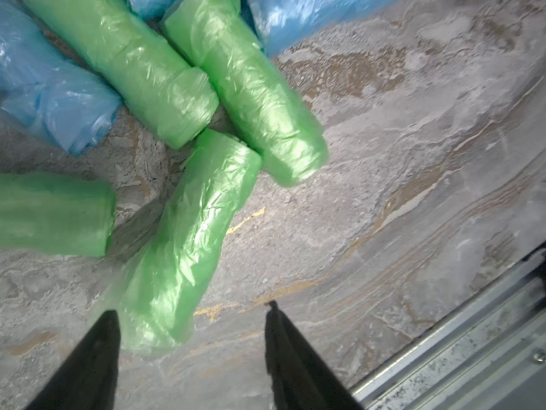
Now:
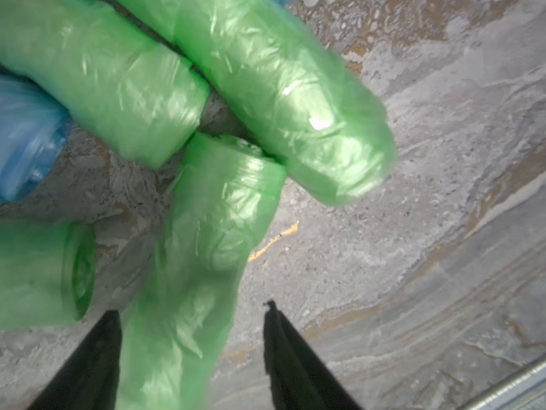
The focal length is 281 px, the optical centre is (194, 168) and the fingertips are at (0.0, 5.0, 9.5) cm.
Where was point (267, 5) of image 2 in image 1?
[260, 56]
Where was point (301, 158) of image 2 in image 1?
[272, 150]
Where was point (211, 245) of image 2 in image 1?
[211, 201]
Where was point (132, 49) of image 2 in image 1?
[178, 66]
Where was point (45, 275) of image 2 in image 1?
[93, 210]
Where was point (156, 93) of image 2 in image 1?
[191, 95]
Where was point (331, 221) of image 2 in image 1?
[287, 209]
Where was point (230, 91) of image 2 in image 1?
[233, 103]
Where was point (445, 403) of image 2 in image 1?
[361, 368]
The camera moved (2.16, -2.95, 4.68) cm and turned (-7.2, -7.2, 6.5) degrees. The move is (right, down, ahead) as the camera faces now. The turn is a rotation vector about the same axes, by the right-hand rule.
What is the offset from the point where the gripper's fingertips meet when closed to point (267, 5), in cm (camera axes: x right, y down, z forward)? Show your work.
Match in image 1: (260, 56)
Lens distortion: small
Without the rotation = (260, 56) rotated by (7.2, 7.2, -6.5) degrees = (287, -2)
Disparity in x = 287 − 267 = 20 px
Pixels from centre = 287 − 194 = 93 px
Depth = (focal length × move right − pixels from centre × move ahead) / disparity = (281 × 2.16 − 93 × 4.68) / 20 = (606.96 − 435.24) / 20 = 171.72 / 20 = 8.6 cm
Right of the camera ≈ 2.2 cm
Down from the camera ≈ -4.7 cm
From the fingertips = (right, down, depth) − fingertips = (2.2, -4.7, 8.6) − (0.0, 5.0, 9.5) = (2.2, -9.7, -0.9) cm
Is that point where the fingertips would close? no
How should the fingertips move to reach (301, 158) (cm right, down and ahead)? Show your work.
Match in image 1: (272, 150)
Lens distortion: small
Without the rotation = (272, 150) rotated by (7.2, 7.2, -6.5) degrees = (309, 101)
Disparity in y = 101 − 158 = -57 px
Pixels from centre = 101 − 168 = -67 px
Depth = (focal length × move down − pixels from centre × move ahead) / disparity = (281 × (-2.95) − (-67) × 4.68) / (-57) = (-828.95 − (-313.56)) / (-57) = -515.39 / (-57) = 9.0 cm
Right of the camera = (x − centre x) × depth / focal length = (301 − 194) × 9.0 / 281 = 3.4 cm
Down from the camera = (y − centre y) × depth / focal length = (158 − 168) × 9.0 / 281 = -0.3 cm
From the fingertips = (right, down, depth) − fingertips = (3.4, -0.3, 9.0) − (0.0, 5.0, 9.5) = (3.4, -5.3, -0.5) cm
Is that point where the fingertips would close? no
